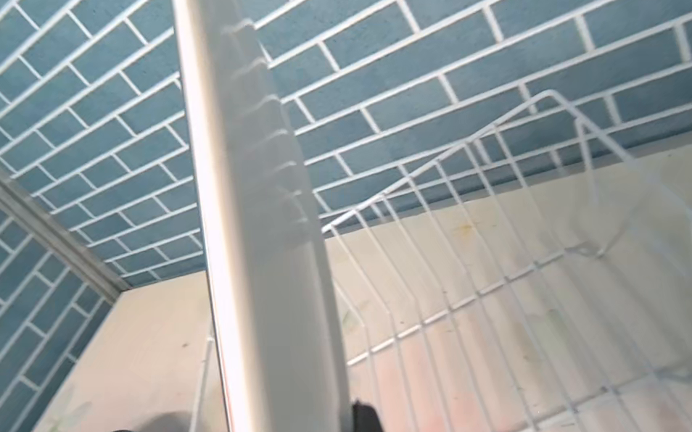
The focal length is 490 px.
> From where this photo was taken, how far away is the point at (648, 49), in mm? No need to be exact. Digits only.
412
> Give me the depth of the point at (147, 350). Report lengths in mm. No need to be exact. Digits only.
699
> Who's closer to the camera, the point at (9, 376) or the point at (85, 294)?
point at (9, 376)
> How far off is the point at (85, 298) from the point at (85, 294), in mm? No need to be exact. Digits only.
6
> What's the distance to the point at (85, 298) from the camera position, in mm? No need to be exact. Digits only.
880
